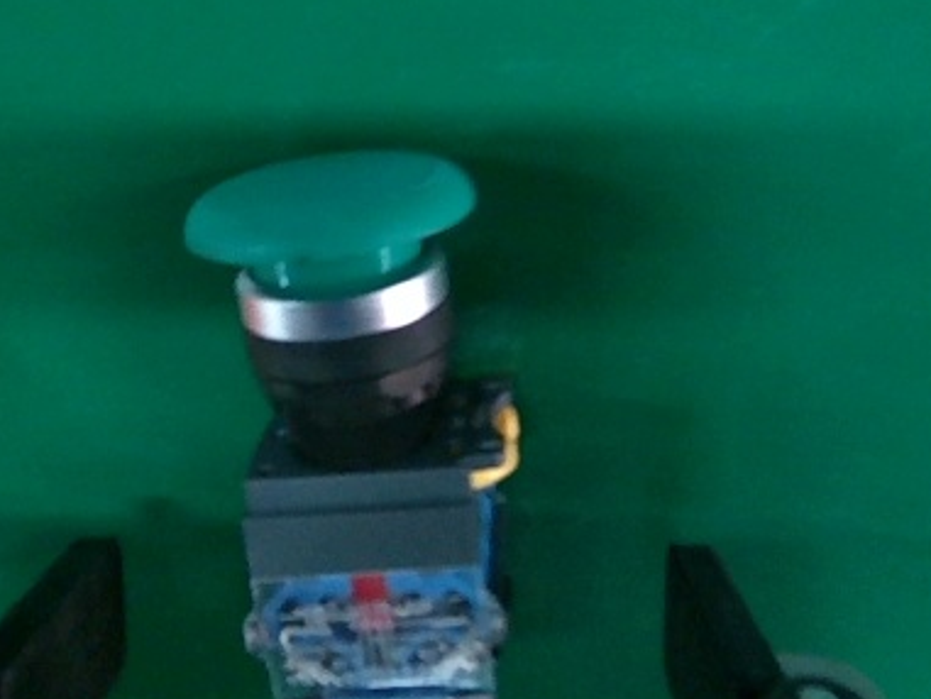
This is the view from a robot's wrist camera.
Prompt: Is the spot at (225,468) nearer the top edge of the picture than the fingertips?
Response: Yes.

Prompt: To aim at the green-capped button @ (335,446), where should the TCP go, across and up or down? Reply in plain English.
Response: 0.7 cm to the left and 3.3 cm up should do it.

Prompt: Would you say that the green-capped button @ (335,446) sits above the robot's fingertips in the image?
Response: Yes.

